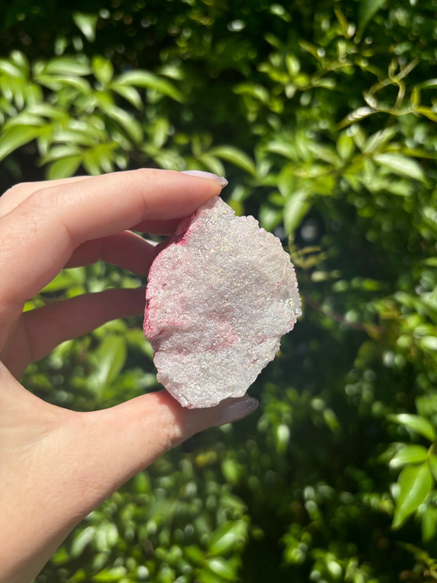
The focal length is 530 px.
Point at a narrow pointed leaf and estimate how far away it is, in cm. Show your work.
Pixel: (411, 491)
Edges: (396, 528), (423, 463)
Size in the image = √((423 - 396)² + (528 - 463)²) = 70 px
Actual size ≈ 4.4 cm
Depth = focal length × actual size / size in the image = 530 × 4.4 / 70 = 33.3 cm
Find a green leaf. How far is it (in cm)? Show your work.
Pixel: (150, 83)
Edges: (120, 74), (183, 95)
Size in the image = √((183 - 120)² + (95 - 74)²) = 66 px
Actual size ≈ 4.6 cm
Depth = focal length × actual size / size in the image = 530 × 4.6 / 66 = 36.9 cm
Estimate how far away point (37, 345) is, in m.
0.383
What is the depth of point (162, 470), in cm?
46.8
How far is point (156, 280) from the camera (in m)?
0.322
